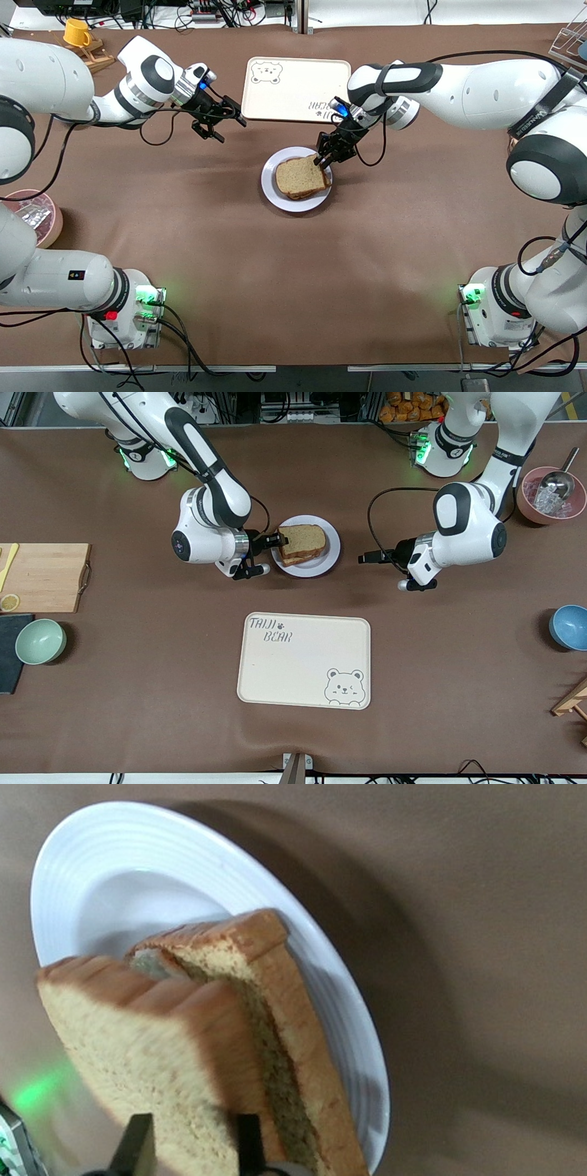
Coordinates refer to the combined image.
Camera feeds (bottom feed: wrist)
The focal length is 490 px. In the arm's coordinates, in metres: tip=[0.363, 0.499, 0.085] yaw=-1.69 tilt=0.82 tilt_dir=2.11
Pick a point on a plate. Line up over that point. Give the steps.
Plate: pixel (97, 862)
Spot straight below the gripper: (223, 1110)
Error right in the image ≈ -0.103 m
Error up in the image ≈ 0.056 m
Image right, in the arm's axes = (cos(yaw), sin(yaw)) = (cos(-1.69), sin(-1.69)) = (-0.119, -0.993)
Image up, in the arm's axes = (-sin(yaw), cos(yaw)) = (0.993, -0.119)
Move = error right * image right + error up * image up = -0.103 * (-0.119, -0.993) + 0.056 * (0.993, -0.119) = (0.068, 0.096) m
Target = tip + move = (0.363, 0.499) + (0.068, 0.096) = (0.431, 0.595) m
Distance to move = sqrt(0.068^2 + 0.096^2) = 0.118 m
Lined up before the move (within 0.02 m)? 0.118 >= 0.02, so no
